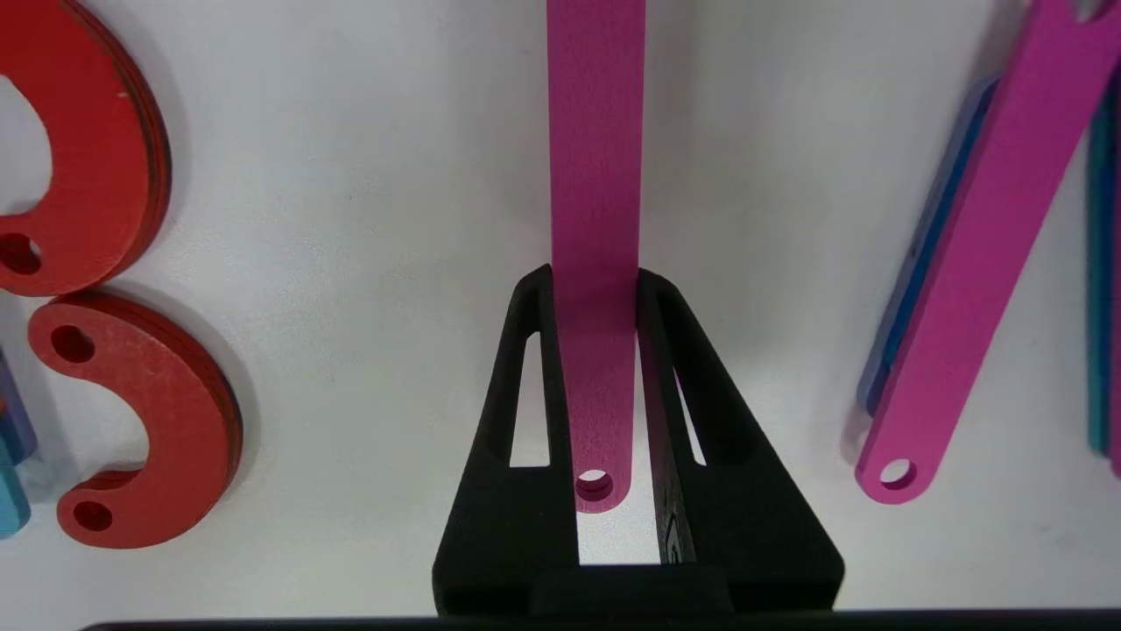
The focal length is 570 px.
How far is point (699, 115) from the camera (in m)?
0.129
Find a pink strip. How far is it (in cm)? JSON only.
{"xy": [597, 27], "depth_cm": 9.8}
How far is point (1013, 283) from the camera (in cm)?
13.0
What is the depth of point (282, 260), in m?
0.137
